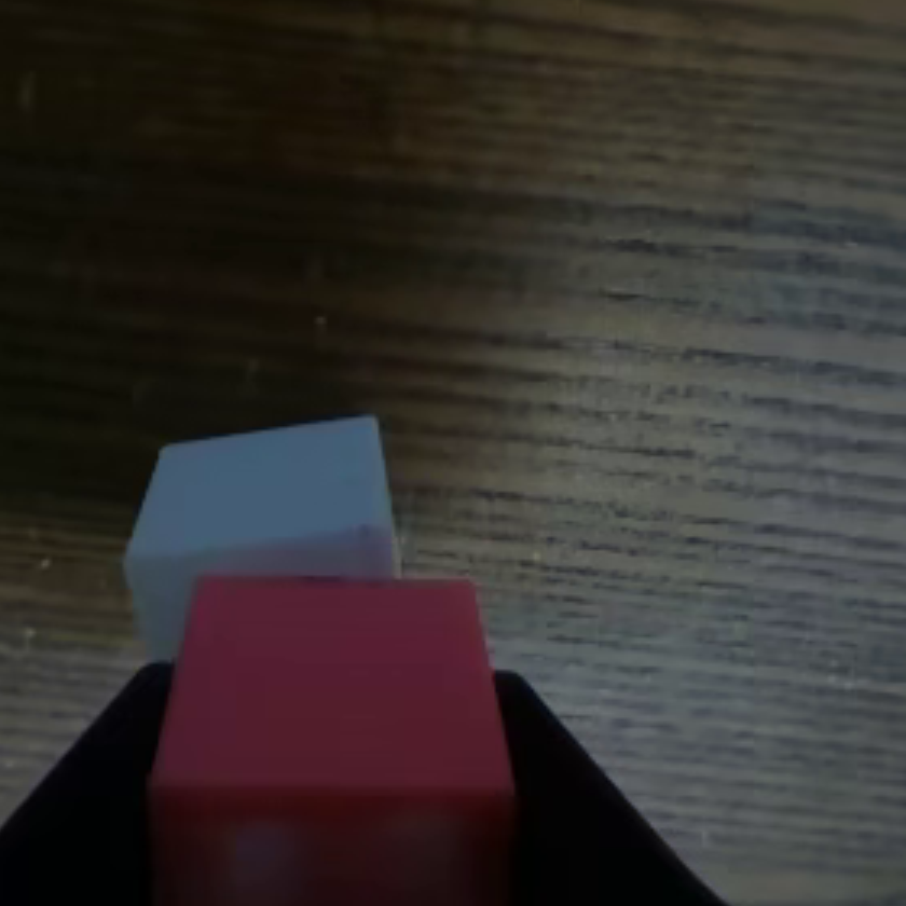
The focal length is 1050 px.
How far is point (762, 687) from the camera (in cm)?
13.5
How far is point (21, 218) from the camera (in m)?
0.12
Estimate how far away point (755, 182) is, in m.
0.12
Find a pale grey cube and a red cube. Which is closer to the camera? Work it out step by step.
Pale grey cube: pixel (266, 512), depth ≈ 10.9 cm
Red cube: pixel (334, 700), depth ≈ 8.2 cm
Depths: 8.2 < 10.9
Closer: red cube
